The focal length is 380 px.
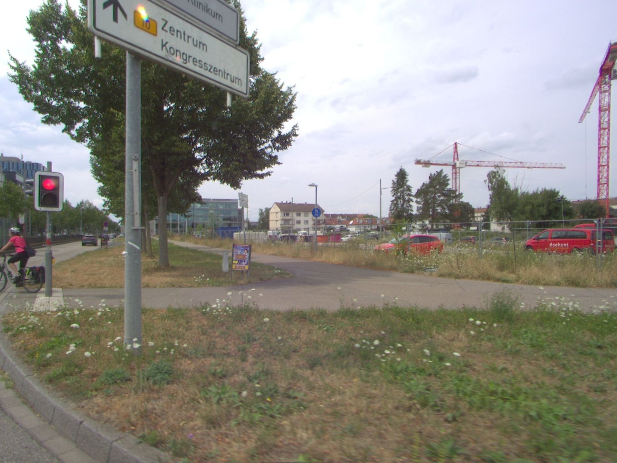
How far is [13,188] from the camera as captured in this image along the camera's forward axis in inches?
1443

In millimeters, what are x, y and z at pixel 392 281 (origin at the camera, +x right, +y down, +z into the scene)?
(2787, 1599, 12785)

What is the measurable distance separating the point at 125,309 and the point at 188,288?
13.1ft

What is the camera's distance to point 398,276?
14.3m

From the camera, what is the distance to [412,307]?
790cm

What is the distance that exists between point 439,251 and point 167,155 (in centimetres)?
1336

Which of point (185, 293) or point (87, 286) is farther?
point (87, 286)

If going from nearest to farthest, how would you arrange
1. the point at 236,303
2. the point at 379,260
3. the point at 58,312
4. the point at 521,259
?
the point at 58,312, the point at 236,303, the point at 521,259, the point at 379,260

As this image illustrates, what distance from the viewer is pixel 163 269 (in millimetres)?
15800

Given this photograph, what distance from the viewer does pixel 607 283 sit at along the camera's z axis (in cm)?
1117

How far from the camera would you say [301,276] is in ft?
47.1

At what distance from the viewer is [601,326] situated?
6312 millimetres

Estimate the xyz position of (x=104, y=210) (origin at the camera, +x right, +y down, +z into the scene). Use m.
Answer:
(-9.43, -0.95, 16.97)

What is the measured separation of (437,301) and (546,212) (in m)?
68.3

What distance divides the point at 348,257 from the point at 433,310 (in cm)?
1161

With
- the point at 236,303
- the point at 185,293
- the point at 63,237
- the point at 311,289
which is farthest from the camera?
the point at 63,237

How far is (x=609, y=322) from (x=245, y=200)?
10.4 metres

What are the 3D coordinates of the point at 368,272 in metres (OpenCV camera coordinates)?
(2.41, 1.61, 15.37)

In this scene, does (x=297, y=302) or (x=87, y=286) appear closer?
(x=297, y=302)

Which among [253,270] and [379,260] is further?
[379,260]

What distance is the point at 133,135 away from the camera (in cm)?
451

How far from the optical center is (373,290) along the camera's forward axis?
10857 mm

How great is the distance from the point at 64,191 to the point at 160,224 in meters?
6.47
